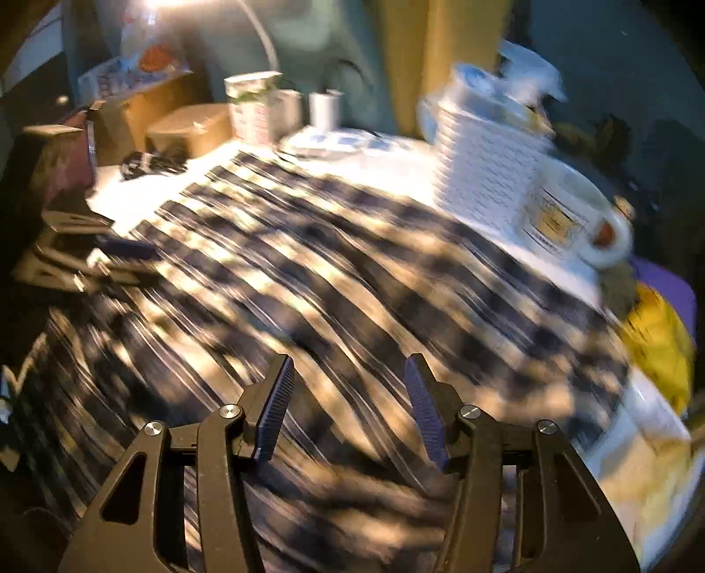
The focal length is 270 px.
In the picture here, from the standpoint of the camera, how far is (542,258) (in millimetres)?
235

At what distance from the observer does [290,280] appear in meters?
0.207

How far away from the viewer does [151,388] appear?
14.8 centimetres

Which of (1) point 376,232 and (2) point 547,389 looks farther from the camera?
(1) point 376,232

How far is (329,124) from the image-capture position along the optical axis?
33.3cm

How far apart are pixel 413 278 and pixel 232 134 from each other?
1.318 feet

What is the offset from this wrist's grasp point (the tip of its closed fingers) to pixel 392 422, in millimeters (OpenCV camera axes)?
(25, 47, 18)

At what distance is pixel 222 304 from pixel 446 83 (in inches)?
12.80

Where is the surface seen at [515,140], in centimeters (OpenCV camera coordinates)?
(14.3, -12.4, 17.5)

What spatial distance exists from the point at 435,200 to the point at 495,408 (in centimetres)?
20.9

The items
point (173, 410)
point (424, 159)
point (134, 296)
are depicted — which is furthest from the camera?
point (424, 159)

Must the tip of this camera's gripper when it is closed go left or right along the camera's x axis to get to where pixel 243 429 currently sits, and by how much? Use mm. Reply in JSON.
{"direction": "left", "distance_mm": 33}

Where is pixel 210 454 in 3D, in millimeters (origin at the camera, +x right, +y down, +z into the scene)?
(-37, 45, 55)

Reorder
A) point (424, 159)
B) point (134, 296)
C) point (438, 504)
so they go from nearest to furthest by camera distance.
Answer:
1. point (438, 504)
2. point (134, 296)
3. point (424, 159)

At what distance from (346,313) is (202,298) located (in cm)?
11.9

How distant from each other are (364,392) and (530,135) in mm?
242

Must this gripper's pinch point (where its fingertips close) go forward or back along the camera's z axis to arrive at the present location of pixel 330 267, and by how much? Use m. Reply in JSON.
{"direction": "forward", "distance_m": 0.085}

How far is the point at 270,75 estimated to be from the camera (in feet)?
0.887

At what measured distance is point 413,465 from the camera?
0.430 feet

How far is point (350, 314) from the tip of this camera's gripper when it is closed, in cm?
6.0

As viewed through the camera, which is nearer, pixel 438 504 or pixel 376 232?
pixel 438 504

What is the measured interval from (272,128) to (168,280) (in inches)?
10.38

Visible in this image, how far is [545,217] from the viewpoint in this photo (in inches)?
8.32

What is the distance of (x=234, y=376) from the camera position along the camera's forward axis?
0.528ft

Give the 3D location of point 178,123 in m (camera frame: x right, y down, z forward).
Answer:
(-0.287, -0.271, 0.326)

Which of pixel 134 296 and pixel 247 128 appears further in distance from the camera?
pixel 247 128

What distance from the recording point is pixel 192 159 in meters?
0.345
